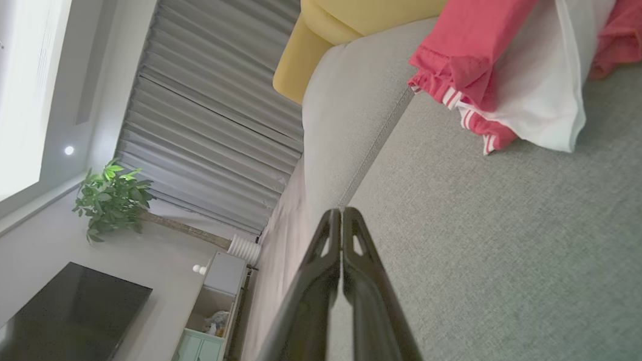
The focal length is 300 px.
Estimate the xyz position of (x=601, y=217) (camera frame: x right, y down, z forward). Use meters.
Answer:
(0.122, 0.016, 0.120)

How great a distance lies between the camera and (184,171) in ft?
12.668

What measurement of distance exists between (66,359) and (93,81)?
265.9cm

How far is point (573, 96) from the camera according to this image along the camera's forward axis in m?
0.134

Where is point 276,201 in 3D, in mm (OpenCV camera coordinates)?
(-601, 285, 4072)

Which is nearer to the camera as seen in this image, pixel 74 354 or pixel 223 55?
pixel 74 354

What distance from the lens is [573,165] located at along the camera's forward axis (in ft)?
0.462

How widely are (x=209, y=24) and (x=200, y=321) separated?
9.798ft

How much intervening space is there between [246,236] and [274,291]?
213.2cm

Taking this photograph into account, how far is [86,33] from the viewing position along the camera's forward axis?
2837 millimetres

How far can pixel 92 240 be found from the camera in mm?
2928

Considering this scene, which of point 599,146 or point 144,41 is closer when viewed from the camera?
point 599,146

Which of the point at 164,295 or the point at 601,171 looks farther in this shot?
the point at 164,295

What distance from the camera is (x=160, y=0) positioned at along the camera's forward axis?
3.202 m

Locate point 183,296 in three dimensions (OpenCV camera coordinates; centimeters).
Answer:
(-129.1, 109.2, 283.6)

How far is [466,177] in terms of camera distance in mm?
207

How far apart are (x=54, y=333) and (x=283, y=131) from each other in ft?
9.027

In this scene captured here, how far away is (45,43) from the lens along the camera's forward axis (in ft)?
8.199

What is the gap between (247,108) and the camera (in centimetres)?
363.7

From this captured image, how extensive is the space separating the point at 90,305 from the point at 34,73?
77.67 inches

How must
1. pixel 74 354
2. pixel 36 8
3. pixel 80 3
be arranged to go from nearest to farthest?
1. pixel 74 354
2. pixel 36 8
3. pixel 80 3

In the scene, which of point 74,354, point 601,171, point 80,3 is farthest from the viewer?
point 80,3

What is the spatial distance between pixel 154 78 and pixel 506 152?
13.086ft
